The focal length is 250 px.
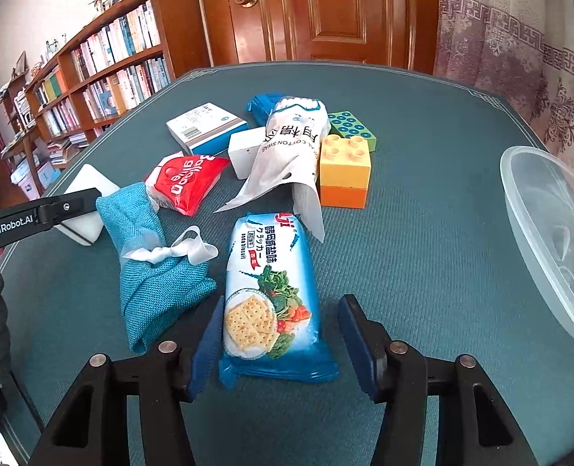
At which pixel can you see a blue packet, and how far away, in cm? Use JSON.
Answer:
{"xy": [263, 105], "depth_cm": 24.2}

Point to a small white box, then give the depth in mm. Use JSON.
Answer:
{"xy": [245, 154], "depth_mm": 182}

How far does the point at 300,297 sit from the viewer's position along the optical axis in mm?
107

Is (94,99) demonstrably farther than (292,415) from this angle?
Yes

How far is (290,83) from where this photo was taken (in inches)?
13.63

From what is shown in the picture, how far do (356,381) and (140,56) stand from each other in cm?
105.5

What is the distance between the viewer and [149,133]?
297 mm

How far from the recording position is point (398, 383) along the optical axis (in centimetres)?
5.8

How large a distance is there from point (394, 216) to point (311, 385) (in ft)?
0.399

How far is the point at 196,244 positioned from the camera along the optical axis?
0.112 metres

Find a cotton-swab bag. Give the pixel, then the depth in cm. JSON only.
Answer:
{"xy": [285, 154], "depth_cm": 14.1}

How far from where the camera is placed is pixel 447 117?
0.255 m

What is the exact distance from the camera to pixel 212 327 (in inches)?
3.66

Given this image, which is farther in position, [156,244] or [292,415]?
[156,244]

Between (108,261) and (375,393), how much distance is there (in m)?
0.199

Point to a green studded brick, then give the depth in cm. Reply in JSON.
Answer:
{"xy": [352, 126], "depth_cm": 21.4}

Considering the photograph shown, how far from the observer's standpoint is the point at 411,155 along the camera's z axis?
206mm

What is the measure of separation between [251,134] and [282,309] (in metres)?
0.144

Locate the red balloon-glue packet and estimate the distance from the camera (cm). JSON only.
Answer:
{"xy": [186, 184], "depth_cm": 16.8}

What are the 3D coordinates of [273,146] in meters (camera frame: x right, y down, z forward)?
(-0.009, -0.054, 0.149)

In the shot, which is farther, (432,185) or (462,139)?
(462,139)

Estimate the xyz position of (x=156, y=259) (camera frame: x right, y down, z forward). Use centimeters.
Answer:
(-6.5, 1.3, 11.0)

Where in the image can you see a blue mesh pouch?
(152, 267)
